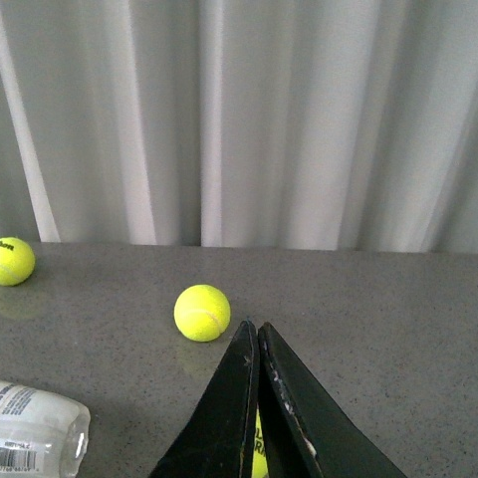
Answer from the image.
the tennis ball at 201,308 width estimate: 7 cm.
